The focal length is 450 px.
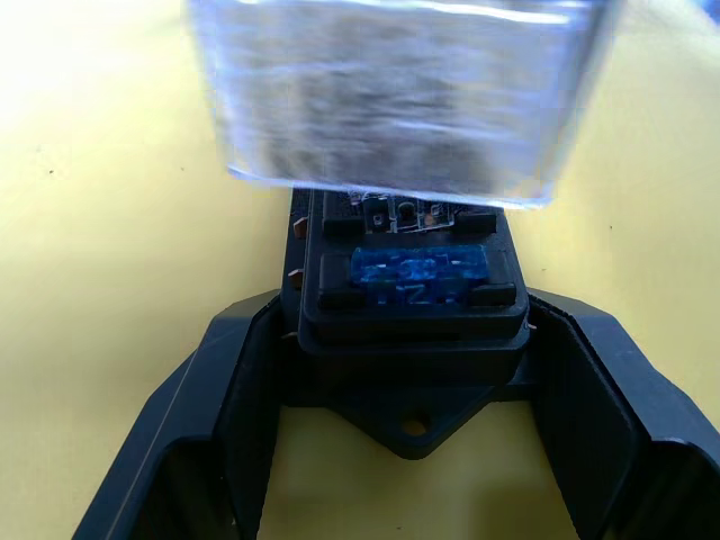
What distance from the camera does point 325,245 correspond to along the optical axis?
0.260 feet

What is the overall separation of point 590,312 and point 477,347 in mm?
21

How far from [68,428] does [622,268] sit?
12.7cm

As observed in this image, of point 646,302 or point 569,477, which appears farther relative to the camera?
point 646,302

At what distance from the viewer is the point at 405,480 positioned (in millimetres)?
80

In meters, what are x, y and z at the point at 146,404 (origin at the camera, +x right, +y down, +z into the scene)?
(-0.030, 0.019, 0.062)

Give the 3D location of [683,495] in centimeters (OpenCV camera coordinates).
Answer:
(4.1, 2.9, 5.5)

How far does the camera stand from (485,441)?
8.4cm

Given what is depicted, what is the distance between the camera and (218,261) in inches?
4.30

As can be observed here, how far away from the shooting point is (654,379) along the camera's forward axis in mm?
61

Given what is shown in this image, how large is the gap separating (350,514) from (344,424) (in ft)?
0.052

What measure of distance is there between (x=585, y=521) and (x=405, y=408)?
32 mm

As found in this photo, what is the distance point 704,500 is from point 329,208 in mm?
69

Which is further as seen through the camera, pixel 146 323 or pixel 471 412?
pixel 146 323

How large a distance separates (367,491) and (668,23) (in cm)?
23.1

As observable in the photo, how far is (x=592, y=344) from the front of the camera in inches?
2.64

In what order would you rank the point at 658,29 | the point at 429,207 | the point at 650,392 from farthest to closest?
the point at 658,29 > the point at 429,207 > the point at 650,392

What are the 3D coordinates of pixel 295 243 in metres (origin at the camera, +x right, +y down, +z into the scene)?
(-0.014, -0.005, 0.095)

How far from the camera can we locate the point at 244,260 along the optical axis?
0.109m

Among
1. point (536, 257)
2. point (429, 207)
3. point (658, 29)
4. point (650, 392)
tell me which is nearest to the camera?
point (650, 392)

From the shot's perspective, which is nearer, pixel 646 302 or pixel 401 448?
pixel 401 448

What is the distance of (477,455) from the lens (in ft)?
0.272

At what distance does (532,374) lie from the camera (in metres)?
0.079
